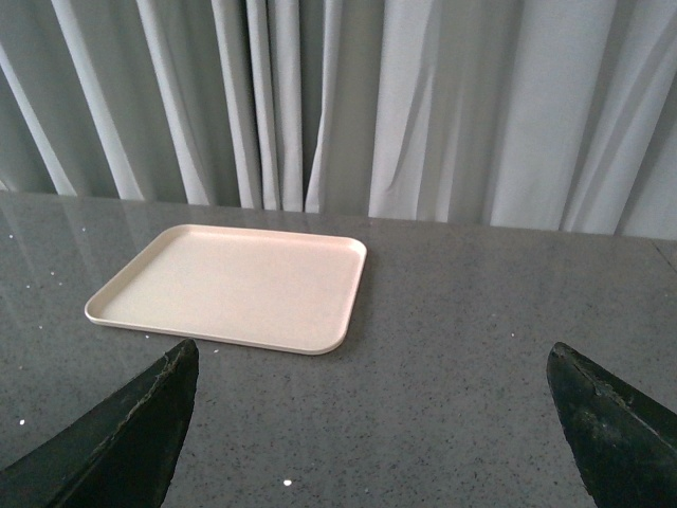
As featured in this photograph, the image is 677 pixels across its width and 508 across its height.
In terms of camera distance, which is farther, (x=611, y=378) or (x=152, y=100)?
(x=152, y=100)

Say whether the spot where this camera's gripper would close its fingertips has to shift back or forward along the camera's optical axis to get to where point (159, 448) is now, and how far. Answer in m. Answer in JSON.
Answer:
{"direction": "back", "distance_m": 0.020}

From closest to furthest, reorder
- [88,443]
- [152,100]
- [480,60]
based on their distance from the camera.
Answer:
[88,443] → [480,60] → [152,100]

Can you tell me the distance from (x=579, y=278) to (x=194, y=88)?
23.96 inches

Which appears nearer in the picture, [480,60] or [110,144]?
[480,60]

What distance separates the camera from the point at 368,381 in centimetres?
39.7

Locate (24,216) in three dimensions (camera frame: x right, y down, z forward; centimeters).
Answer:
(-52.8, -7.2, 70.1)

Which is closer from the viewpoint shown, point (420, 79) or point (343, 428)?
point (343, 428)

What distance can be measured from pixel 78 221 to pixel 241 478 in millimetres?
554

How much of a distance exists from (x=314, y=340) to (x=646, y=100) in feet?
1.58

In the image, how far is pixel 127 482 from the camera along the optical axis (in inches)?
2.82

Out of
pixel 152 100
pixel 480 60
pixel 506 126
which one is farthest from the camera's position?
pixel 152 100

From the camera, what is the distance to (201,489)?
0.31 m

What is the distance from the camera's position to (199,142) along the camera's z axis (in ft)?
2.23

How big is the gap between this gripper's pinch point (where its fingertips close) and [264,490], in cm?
26.5

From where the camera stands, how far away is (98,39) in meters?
0.61

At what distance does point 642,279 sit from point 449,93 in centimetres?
34.4

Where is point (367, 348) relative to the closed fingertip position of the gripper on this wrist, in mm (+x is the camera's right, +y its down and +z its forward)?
(22, 70, 333)

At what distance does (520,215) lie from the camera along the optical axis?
2.074 ft

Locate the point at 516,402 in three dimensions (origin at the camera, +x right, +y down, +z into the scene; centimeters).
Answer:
(15.9, 12.9, 37.5)

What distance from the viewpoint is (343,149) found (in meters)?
0.65

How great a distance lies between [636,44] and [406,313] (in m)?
0.40

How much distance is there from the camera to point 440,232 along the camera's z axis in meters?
0.64

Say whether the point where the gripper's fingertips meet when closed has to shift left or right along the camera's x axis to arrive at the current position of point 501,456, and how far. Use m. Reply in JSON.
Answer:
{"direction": "right", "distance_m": 0.121}

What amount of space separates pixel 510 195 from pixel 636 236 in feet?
0.66

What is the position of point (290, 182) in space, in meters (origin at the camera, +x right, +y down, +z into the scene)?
(-0.077, -0.122, 0.671)

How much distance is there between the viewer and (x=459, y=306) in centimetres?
49.1
